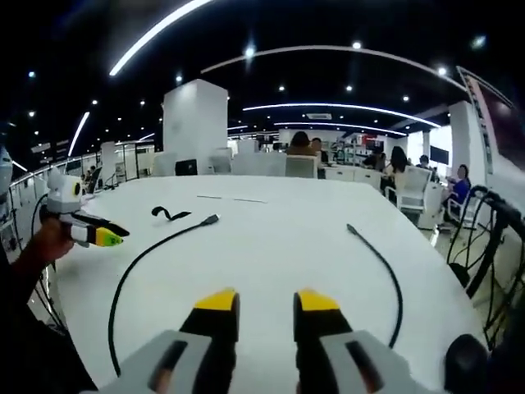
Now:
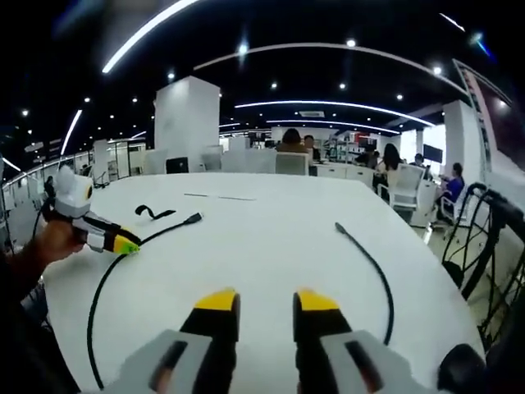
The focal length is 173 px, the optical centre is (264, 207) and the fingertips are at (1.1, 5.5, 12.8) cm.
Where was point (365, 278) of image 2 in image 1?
[374, 279]
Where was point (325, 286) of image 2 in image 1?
[329, 287]
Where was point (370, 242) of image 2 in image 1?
[380, 243]
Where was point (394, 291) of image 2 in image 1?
[402, 291]
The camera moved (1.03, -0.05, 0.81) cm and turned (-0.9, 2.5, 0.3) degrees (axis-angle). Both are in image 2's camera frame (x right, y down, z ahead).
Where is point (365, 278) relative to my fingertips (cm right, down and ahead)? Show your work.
In image 1: (374, 279)
Lens distortion: too large to triangulate
Depth ≈ 18.4 cm
Right of the camera ≈ 13.2 cm
Down from the camera ≈ 9.3 cm
From the fingertips = (right, down, depth) − fingertips = (13.2, 9.3, 18.4) − (1.1, 5.5, 12.8) = (12.1, 3.8, 5.6) cm
If I closed now, would that point be between the fingertips? no
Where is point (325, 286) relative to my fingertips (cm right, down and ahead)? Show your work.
In image 1: (329, 287)
Lens distortion: too large to triangulate
Depth ≈ 18.2 cm
Right of the camera ≈ 7.2 cm
Down from the camera ≈ 9.3 cm
From the fingertips = (right, down, depth) − fingertips = (7.2, 9.3, 18.2) − (1.1, 5.5, 12.8) = (6.1, 3.8, 5.4) cm
If I closed now, would that point be between the fingertips? no
